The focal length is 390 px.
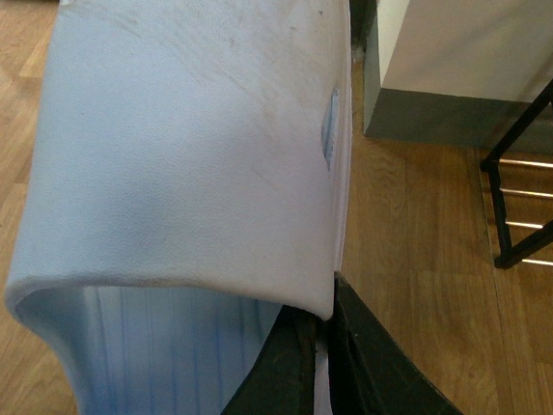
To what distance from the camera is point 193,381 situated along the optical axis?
12.3 centimetres

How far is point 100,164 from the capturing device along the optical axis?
7.1 centimetres

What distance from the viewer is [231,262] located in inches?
2.55

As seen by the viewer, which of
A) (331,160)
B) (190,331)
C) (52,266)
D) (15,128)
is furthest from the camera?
(15,128)

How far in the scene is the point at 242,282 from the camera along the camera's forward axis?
2.59 inches

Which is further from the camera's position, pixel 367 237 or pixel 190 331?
pixel 367 237

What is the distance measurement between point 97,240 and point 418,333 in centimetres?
52.7

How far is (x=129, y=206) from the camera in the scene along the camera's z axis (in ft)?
0.22

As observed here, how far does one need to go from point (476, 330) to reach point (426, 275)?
9.6 cm

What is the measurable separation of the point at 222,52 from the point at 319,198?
36 millimetres

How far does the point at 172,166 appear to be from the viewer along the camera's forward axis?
68mm

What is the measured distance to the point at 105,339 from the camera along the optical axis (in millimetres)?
122

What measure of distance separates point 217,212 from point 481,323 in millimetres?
565

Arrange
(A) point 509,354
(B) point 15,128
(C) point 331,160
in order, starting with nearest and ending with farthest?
(C) point 331,160
(A) point 509,354
(B) point 15,128

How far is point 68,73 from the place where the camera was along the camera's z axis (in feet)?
0.27

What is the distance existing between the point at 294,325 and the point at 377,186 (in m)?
0.58

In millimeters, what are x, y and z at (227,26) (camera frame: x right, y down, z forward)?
(-11, -39, 83)

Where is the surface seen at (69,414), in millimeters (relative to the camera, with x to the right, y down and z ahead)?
(-254, 254, 473)

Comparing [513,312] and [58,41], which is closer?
[58,41]

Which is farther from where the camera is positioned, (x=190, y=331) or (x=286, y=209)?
(x=190, y=331)

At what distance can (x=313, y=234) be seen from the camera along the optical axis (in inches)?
3.03

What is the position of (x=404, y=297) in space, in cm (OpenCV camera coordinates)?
(18.1, 12.7, 53.9)

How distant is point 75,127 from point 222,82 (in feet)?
0.10
